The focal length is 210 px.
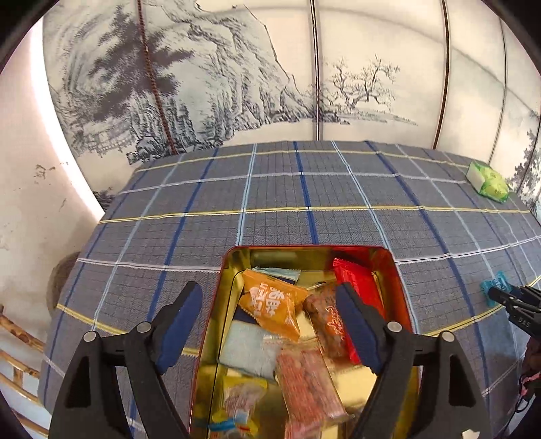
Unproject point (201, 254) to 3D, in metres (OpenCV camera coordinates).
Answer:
(-0.094, 0.034, 0.277)

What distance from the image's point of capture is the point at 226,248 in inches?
11.05

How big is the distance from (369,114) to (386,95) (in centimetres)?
9.9

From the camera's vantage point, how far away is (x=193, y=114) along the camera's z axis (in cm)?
55.3

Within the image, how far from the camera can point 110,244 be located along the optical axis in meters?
0.31

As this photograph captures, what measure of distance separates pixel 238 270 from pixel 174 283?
93 millimetres

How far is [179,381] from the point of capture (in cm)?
15.8

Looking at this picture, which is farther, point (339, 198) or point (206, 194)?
point (206, 194)

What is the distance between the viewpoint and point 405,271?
22.6cm

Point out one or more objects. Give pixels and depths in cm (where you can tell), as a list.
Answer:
- orange packet [274,309]: 16.4 cm
- ink landscape [237,78]: 48.5 cm
- red packet [358,287]

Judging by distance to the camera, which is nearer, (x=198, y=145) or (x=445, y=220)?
(x=445, y=220)

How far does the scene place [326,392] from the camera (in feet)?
0.39

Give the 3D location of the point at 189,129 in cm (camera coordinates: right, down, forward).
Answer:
(-26.0, -32.7, 58.6)

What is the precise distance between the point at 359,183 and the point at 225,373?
0.37 metres

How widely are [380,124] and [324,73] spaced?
0.26m

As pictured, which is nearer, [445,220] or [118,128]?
[445,220]

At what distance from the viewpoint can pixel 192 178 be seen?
42.9 cm

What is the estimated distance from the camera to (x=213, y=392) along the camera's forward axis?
142mm
